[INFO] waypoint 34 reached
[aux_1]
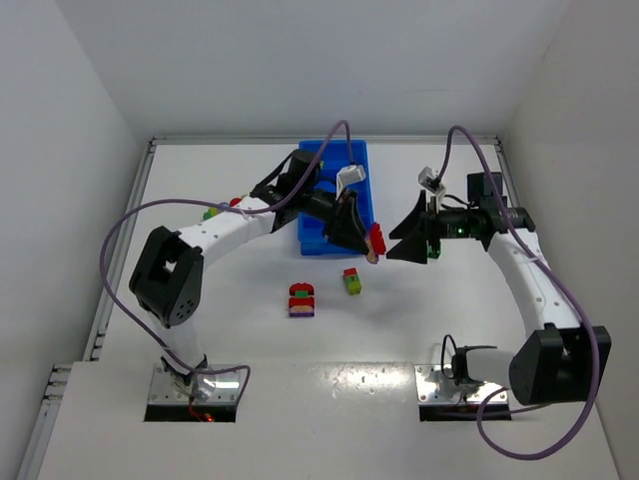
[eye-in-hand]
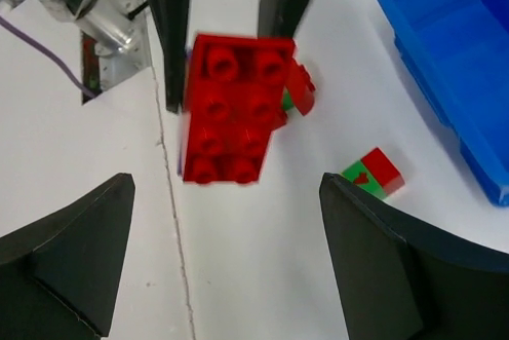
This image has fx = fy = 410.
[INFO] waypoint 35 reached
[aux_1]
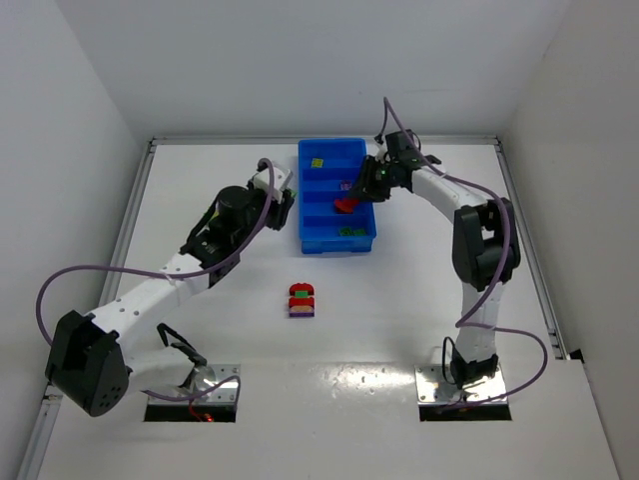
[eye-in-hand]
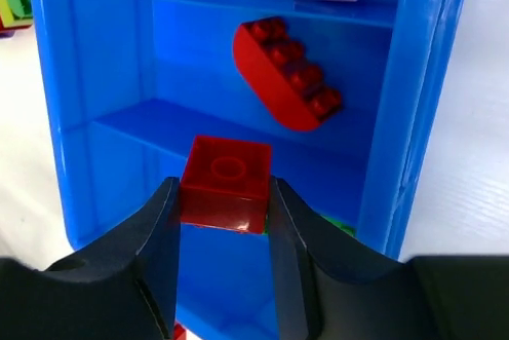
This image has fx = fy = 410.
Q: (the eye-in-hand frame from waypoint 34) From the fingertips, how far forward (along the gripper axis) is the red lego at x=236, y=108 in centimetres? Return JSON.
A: {"estimate_cm": 1.4}
